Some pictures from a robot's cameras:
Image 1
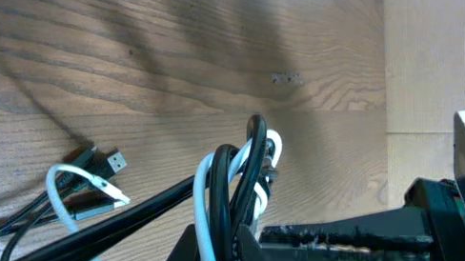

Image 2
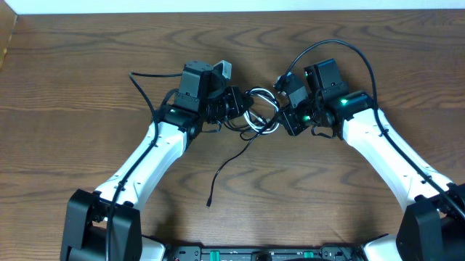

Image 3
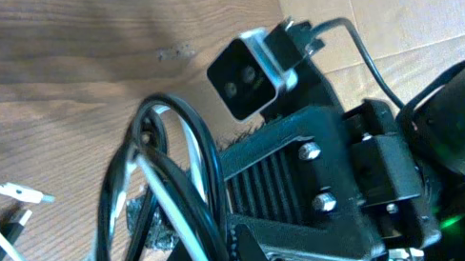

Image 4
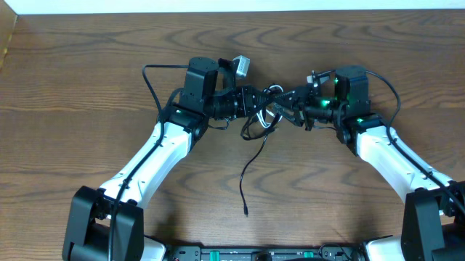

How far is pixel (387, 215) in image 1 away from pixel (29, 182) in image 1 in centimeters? Around 21.0 centimetres.
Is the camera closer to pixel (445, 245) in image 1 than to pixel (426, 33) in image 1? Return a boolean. True
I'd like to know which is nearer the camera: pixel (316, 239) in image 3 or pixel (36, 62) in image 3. Pixel (316, 239) in image 3.
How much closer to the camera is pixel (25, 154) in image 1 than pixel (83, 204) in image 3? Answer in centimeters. 7.6 centimetres.
